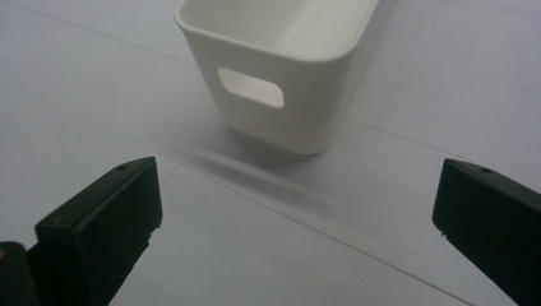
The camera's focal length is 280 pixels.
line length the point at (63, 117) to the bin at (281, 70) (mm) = 218
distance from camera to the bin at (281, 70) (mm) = 130
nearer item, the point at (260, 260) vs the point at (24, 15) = point at (260, 260)
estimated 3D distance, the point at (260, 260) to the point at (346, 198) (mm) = 69
